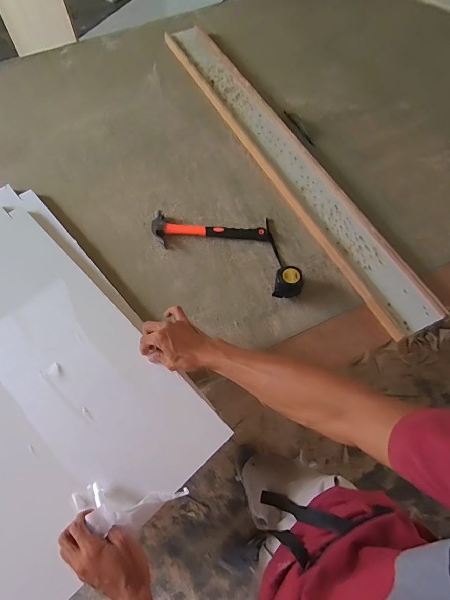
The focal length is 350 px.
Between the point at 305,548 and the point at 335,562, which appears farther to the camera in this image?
the point at 305,548

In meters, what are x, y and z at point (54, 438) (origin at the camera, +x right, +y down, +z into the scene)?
(-0.288, 0.235, 0.566)

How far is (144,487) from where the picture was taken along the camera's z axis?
54.0 centimetres

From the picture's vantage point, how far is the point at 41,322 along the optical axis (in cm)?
66.4

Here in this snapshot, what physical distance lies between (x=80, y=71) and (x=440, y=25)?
1059mm

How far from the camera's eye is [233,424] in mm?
1338

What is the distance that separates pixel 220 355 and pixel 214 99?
2.635ft

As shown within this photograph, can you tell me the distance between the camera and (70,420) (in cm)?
58.3

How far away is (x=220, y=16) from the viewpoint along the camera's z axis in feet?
4.391

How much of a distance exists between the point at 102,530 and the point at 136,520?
0.205ft

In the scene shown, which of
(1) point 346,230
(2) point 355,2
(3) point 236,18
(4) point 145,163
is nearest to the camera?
(1) point 346,230

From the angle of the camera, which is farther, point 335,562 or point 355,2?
point 355,2

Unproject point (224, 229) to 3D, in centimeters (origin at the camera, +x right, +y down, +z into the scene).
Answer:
(-0.3, -15.9, 82.3)

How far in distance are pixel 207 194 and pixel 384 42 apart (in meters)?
0.808

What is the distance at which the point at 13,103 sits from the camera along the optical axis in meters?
1.018

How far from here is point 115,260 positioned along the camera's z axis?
0.779 meters

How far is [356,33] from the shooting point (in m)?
1.270

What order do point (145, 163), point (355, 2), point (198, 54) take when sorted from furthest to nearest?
point (355, 2)
point (198, 54)
point (145, 163)

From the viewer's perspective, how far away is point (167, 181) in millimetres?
903

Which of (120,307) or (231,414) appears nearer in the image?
(120,307)

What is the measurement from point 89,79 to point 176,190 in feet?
1.671

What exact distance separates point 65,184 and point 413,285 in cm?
83.8

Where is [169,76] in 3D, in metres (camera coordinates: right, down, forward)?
(-0.167, -0.658, 1.078)
